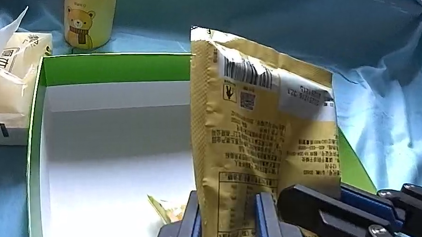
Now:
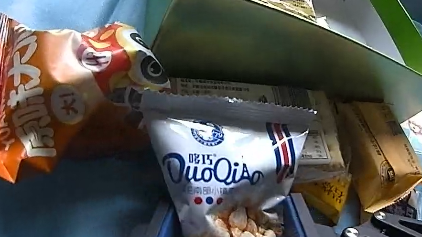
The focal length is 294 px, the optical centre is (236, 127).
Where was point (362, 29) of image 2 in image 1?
hidden
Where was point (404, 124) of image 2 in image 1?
hidden
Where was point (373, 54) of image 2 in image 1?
out of view
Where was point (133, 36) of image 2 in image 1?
out of view
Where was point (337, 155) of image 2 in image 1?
out of view
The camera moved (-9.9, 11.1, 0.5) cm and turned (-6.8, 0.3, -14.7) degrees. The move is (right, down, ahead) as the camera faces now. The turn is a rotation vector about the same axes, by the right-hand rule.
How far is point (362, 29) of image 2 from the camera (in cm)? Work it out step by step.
Match in image 1: hidden, so can't triangulate
Depth ~ 34.1 cm
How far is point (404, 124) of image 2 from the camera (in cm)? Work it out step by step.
Match in image 1: hidden, so can't triangulate
Depth ~ 29.6 cm
